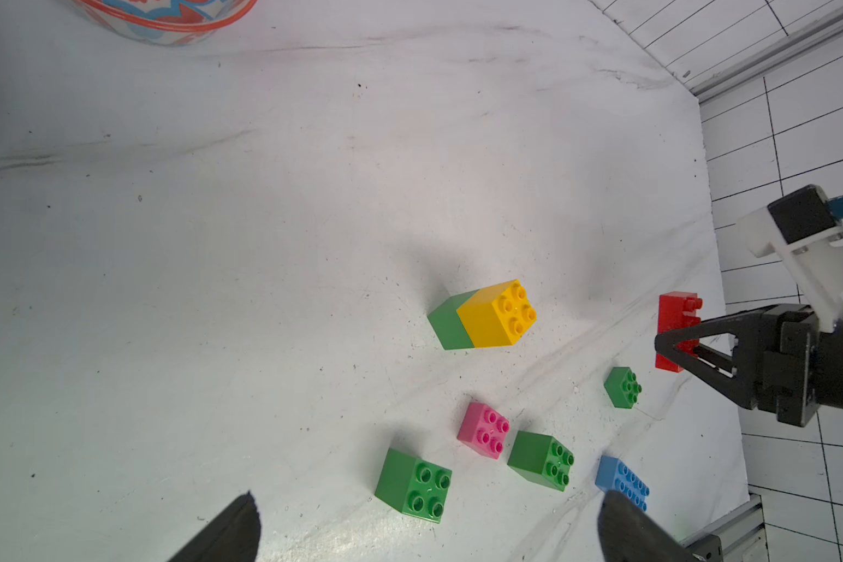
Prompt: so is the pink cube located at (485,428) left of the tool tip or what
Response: no

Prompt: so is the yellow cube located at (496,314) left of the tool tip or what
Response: no

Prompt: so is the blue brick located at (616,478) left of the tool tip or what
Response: no

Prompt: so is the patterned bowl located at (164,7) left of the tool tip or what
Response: yes

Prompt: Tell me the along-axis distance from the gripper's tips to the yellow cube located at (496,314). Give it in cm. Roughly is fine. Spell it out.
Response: fifteen centimetres

